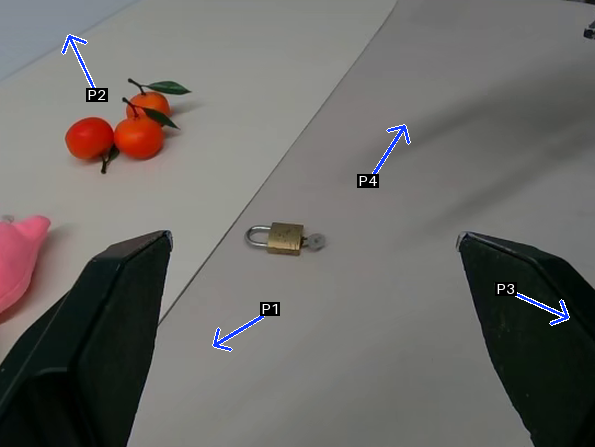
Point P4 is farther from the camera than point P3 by 0.325 m.
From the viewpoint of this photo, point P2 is 0.595 m away.
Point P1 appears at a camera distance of 0.251 m.
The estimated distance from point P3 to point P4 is 0.345 m.
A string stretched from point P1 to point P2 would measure 0.557 m.
